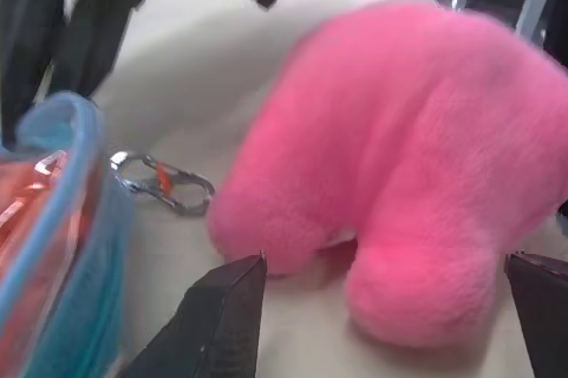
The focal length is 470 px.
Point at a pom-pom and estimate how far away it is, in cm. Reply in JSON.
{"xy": [418, 177], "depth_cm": 10.9}
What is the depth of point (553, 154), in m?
0.110
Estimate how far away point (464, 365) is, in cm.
12.5
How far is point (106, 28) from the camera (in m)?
0.149
